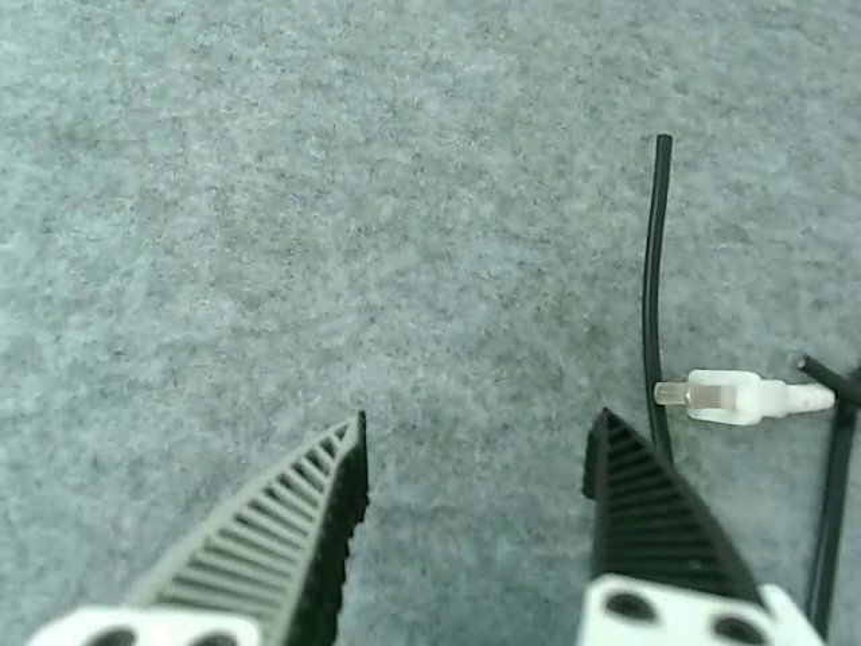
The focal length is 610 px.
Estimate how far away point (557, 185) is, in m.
0.22
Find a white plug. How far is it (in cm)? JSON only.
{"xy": [736, 397], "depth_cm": 16.6}
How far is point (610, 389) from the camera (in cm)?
18.5
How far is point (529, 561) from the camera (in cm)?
16.0
